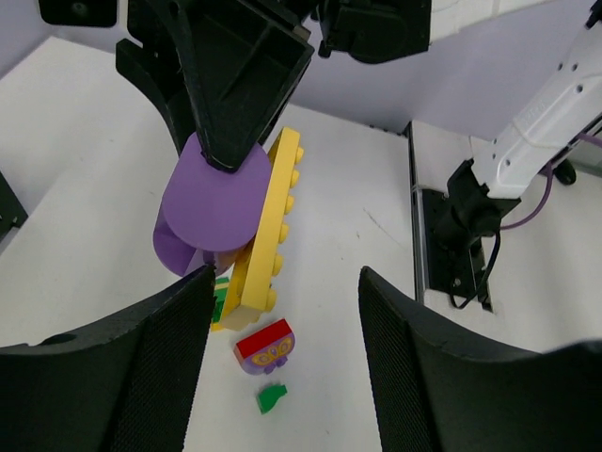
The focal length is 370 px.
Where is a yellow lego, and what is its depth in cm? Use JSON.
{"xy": [249, 297], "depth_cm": 13.5}
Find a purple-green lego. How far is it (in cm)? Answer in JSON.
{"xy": [210, 209], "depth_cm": 14.3}
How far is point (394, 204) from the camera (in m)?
0.622
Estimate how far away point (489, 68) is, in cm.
65.7
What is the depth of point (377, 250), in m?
0.559
